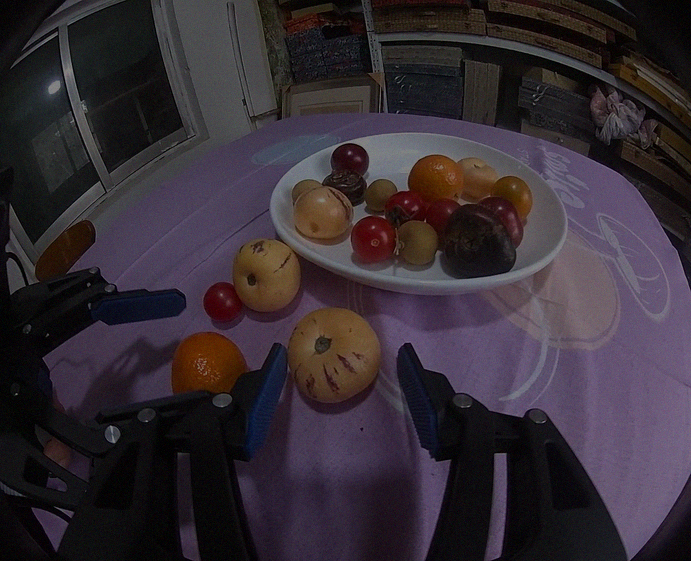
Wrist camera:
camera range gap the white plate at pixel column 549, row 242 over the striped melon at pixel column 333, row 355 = 2.6 centimeters
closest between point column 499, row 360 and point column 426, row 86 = point column 499, row 360
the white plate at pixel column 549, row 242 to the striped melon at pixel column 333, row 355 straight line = 16.1 centimeters
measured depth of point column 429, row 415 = 7.3 centimeters
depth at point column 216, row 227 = 26.9 centimeters
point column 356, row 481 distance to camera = 9.8 centimeters
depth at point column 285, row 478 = 10.2 centimeters
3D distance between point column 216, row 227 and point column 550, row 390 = 32.9 centimeters
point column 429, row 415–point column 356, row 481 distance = 6.0 centimeters
